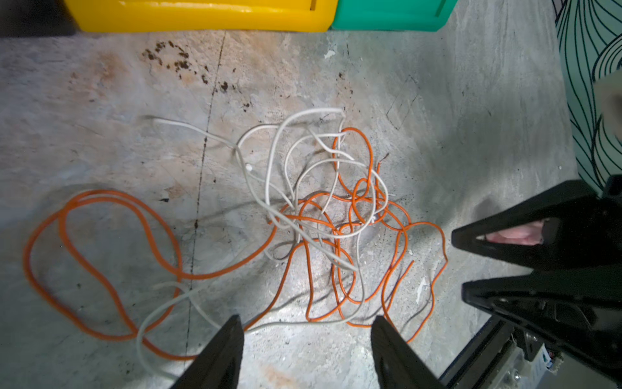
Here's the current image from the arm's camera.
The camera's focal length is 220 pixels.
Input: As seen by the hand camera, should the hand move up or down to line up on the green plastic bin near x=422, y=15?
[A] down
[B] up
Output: B
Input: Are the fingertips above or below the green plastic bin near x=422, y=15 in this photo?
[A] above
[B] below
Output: B
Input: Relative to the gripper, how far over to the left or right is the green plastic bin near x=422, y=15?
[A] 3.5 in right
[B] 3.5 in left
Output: A
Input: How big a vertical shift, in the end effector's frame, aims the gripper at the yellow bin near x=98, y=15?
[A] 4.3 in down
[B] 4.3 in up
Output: B
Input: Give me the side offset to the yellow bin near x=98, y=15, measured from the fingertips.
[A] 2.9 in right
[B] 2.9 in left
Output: B
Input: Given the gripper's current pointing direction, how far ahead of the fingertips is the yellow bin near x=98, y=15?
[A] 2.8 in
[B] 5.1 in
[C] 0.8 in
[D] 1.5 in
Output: D
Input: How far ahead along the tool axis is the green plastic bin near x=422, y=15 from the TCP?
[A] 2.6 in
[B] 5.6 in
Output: B
